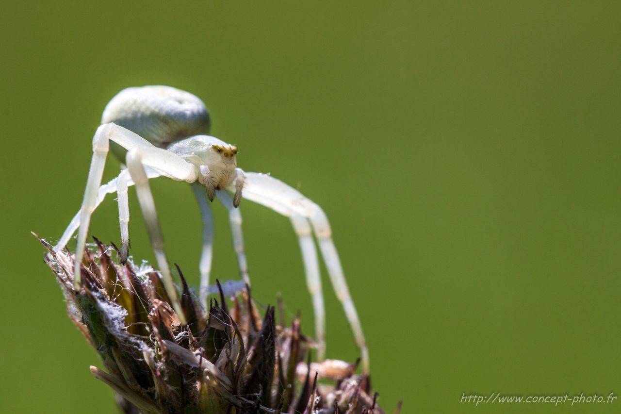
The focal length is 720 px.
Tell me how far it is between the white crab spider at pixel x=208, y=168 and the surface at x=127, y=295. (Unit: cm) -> Straight-line distance, the white crab spider at pixel x=208, y=168 to the surface at x=127, y=295: 0.8 centimeters.
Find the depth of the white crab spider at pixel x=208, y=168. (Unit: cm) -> The z-distance from the camera to the white crab spider at pixel x=208, y=168 is 3.5 centimeters.
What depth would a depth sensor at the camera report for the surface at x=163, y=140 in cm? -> The depth of the surface at x=163, y=140 is 3.6 centimeters.
